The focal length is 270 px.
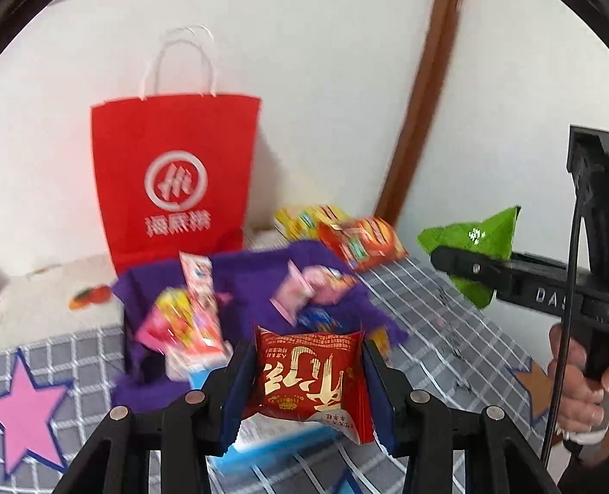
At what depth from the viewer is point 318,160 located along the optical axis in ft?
1.913

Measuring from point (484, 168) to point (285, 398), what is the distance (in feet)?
2.198

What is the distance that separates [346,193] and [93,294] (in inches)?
24.36

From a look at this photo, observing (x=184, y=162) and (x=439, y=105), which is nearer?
(x=184, y=162)

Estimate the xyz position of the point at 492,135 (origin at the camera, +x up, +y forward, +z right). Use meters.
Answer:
(0.285, 0.479, 0.444)

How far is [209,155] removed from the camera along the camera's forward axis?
1.083ft

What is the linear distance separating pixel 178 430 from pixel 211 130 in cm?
34.2

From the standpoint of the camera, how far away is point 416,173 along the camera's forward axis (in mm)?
691

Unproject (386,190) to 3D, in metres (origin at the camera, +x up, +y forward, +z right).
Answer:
(0.171, 0.751, 0.240)

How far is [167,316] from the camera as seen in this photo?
10.35 inches

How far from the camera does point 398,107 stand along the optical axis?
607mm

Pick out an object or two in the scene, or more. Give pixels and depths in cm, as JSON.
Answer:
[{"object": "red packet", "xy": [311, 378], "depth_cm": 9.5}, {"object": "grid cloth", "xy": [453, 324], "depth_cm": 41.2}]

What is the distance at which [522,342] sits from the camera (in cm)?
46.5

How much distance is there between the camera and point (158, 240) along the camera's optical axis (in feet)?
1.165

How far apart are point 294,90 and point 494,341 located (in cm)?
61.2

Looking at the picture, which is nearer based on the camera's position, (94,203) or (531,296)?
(531,296)

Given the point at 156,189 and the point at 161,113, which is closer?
the point at 161,113

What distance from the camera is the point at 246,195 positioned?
1.309 feet
